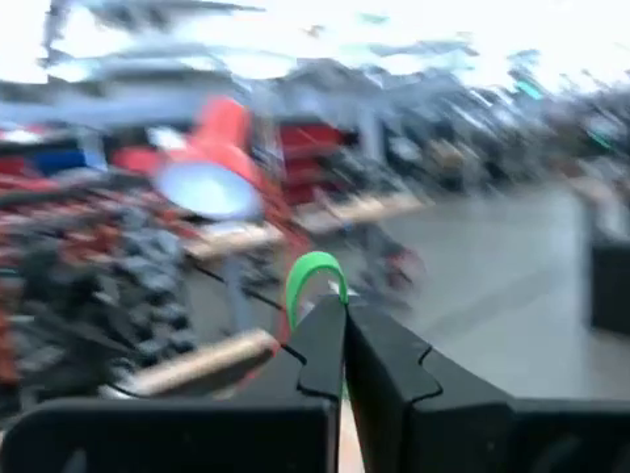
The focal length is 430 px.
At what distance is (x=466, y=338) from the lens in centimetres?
250.9

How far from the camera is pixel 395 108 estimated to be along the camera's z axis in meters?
5.16

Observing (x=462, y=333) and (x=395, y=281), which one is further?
(x=395, y=281)

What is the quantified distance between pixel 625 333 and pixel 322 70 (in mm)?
3902

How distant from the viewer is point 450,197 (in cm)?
552.7

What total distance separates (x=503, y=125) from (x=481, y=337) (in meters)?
3.68

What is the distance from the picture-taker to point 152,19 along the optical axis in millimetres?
4115

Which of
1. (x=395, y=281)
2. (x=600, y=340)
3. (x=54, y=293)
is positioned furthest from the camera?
(x=395, y=281)

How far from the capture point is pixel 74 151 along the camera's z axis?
139.45 inches

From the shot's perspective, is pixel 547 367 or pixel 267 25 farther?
pixel 267 25

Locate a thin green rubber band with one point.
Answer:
[314, 284]

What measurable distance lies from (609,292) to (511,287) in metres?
0.89

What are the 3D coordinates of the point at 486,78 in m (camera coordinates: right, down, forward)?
(2.072, -1.918, 5.205)

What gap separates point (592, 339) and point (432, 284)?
1262mm

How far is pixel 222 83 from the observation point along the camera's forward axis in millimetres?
4607

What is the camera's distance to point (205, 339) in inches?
109.89

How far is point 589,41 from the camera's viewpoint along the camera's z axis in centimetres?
455.7

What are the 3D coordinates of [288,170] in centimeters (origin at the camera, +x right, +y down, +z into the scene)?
(-29.1, -70.4, 451.0)
